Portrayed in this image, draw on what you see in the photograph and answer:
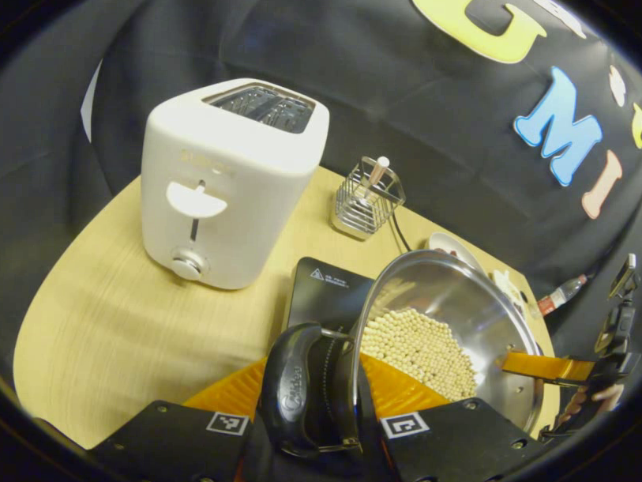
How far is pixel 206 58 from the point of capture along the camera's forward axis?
0.334 m

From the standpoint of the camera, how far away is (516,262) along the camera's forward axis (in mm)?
763

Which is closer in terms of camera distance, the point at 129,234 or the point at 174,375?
the point at 174,375

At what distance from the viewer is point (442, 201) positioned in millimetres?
601

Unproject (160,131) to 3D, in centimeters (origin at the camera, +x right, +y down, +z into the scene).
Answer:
(-9.4, -7.2, 11.3)

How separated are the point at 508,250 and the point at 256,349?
89.0 centimetres

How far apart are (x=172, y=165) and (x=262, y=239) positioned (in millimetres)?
92

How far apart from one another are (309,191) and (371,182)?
0.474 feet

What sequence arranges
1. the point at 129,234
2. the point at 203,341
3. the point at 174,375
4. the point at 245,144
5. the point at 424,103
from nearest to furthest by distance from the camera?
the point at 245,144 → the point at 174,375 → the point at 203,341 → the point at 129,234 → the point at 424,103

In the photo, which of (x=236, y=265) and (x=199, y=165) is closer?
(x=199, y=165)

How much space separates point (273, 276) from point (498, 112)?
0.614 metres

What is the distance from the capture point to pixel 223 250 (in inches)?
7.42

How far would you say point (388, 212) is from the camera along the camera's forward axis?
37.1 centimetres

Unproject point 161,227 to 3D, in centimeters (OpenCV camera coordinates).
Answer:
(-12.3, -1.1, 16.7)

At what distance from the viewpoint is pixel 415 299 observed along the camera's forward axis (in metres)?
0.233

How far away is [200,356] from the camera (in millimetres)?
181

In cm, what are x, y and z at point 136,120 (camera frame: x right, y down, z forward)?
(-42.2, -31.0, 39.7)

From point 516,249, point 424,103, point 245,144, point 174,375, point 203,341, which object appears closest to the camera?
point 245,144

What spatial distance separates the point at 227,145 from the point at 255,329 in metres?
0.188

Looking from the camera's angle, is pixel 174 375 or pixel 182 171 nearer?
pixel 182 171

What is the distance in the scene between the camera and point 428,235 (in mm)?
555

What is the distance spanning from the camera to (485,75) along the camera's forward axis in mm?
339

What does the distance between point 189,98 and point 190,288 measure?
0.193 m
